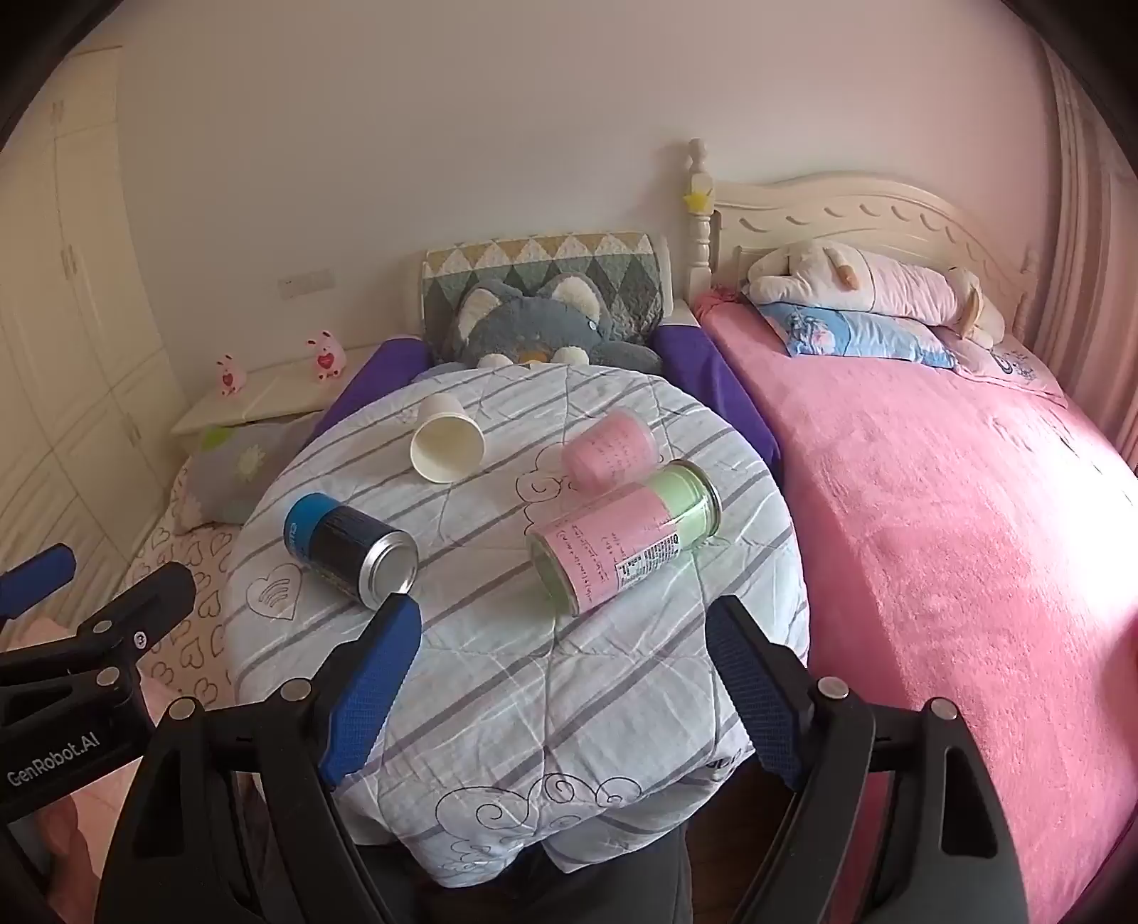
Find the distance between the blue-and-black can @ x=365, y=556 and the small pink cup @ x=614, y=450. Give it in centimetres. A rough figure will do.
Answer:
22
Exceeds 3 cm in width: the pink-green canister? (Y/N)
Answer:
Y.
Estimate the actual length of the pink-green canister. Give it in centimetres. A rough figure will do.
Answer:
14
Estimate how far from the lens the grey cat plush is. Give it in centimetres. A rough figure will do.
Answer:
104
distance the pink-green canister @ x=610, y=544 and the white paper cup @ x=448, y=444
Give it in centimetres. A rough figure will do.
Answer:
22
